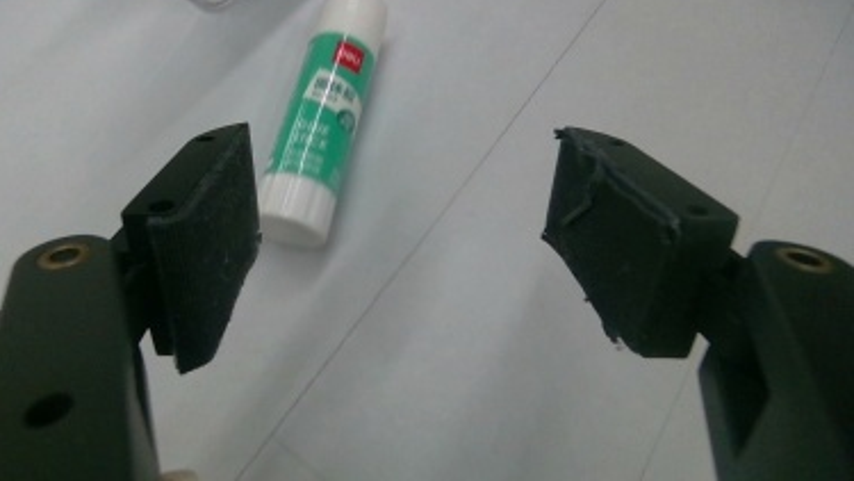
### Determine the physical width of the green label. Give it in cm. Leave out the unit.
2.3

### What distance is there between the glue stick @ x=301, y=178 and the green label @ x=313, y=147 in cm? Leave out the unit.
1.2

